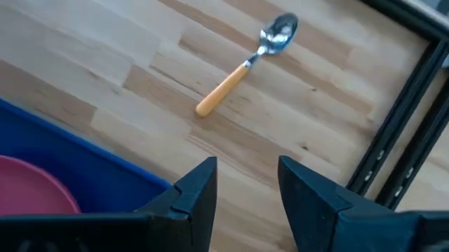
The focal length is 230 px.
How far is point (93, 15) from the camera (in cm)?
32.2
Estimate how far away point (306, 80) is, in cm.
34.2
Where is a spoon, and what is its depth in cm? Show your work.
Pixel: (278, 32)
Edge pixels: (197, 114), (295, 16)
Size in pixels = √((295 − 197)² + (114 − 16)²) = 139 px
Actual size ≈ 19.2 cm
Depth = focal length × actual size / size in pixels = 230 × 19.2 / 139 = 31.8 cm
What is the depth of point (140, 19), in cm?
32.5
